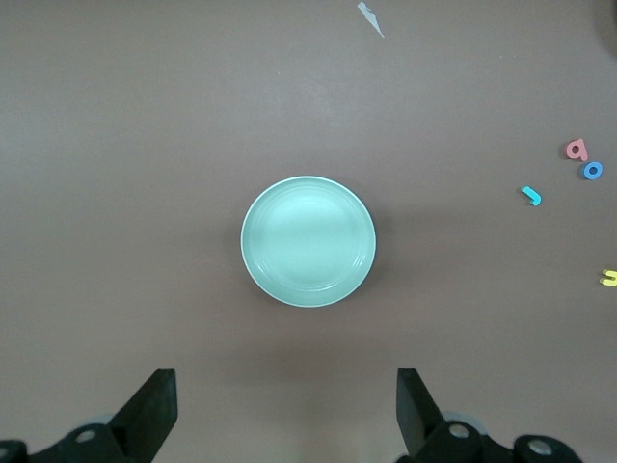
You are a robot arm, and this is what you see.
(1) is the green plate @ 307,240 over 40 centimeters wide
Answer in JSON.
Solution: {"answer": false}
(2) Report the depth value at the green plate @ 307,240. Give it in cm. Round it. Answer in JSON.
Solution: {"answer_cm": 56}
